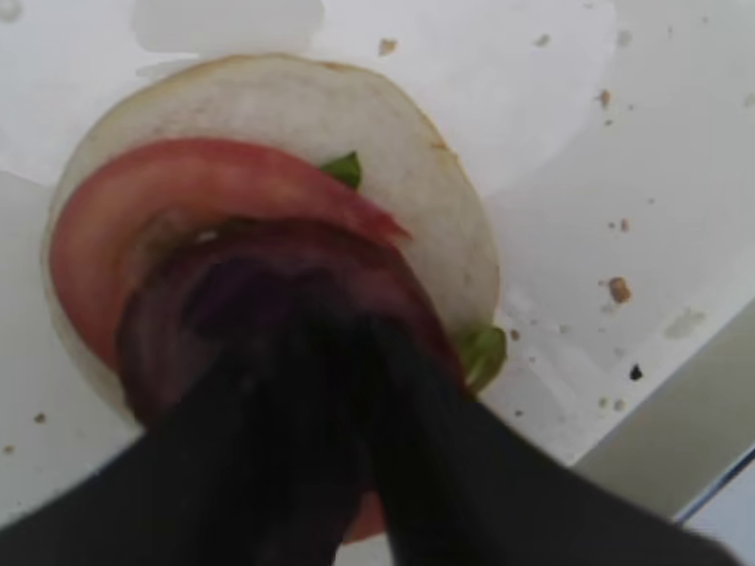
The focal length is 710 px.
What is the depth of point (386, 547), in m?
0.185
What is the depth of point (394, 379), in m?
0.096
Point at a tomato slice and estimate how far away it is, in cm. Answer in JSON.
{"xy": [167, 190], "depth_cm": 13.1}
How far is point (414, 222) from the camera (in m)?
0.145
